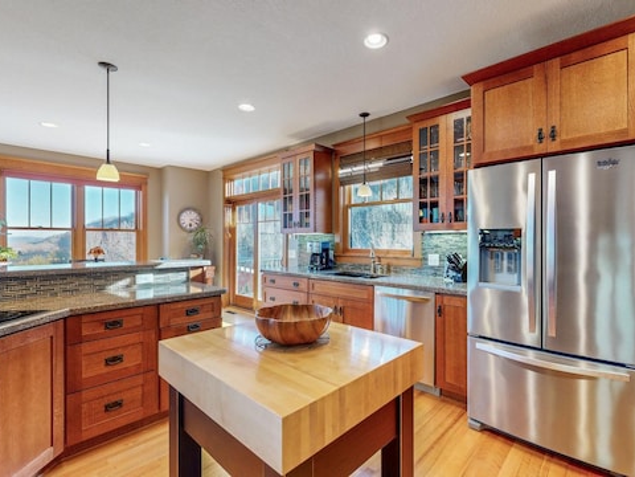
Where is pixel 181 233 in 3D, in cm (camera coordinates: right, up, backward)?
(-251, 9, -669)

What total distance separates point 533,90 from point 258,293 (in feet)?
16.5

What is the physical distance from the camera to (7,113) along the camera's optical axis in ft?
13.1

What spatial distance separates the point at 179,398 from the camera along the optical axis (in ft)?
4.19

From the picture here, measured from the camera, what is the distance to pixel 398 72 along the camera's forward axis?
8.88 feet

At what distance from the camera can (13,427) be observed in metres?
1.81

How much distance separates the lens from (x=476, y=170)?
2.17 m

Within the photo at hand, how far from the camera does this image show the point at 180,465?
1273 mm

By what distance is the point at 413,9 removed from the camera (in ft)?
6.39

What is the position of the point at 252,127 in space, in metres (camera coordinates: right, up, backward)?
(-0.77, 1.36, -4.25)

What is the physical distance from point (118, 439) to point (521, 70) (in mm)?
3477

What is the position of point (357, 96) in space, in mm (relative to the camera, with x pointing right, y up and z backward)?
(404, 1360, -3207)

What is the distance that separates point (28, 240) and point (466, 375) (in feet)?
21.2

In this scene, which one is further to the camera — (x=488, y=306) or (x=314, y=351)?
(x=488, y=306)

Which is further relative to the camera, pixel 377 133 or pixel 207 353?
pixel 377 133

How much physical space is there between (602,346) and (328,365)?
1.64m

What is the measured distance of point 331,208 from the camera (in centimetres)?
432

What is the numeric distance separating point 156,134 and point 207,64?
225cm

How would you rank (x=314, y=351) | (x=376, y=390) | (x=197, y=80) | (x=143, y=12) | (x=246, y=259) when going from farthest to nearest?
(x=246, y=259)
(x=197, y=80)
(x=143, y=12)
(x=314, y=351)
(x=376, y=390)

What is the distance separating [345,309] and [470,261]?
141 centimetres

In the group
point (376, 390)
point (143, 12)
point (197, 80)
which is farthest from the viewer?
point (197, 80)

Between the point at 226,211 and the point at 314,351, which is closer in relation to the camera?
the point at 314,351

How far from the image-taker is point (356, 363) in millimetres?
1063
